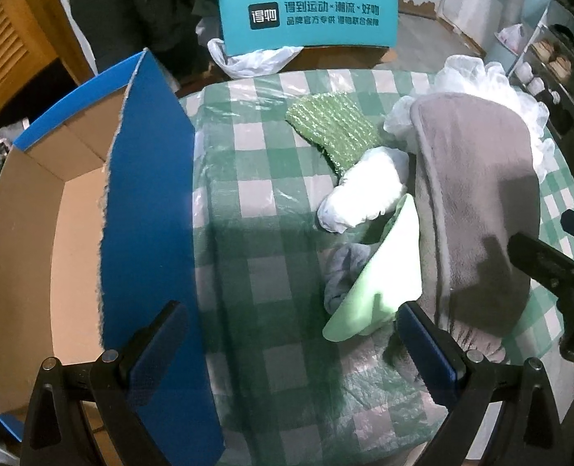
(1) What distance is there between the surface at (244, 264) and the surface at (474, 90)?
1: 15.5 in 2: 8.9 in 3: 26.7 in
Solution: 2
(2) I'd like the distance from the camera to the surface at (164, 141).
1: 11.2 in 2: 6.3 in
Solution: 2
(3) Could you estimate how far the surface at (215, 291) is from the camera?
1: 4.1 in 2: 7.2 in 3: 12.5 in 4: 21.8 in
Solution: 2
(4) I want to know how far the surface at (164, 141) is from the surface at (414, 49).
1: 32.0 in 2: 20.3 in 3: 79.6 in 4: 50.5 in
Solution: 4
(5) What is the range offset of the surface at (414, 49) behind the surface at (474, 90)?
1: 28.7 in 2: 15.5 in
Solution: 1
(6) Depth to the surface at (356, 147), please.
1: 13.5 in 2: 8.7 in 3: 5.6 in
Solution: 2
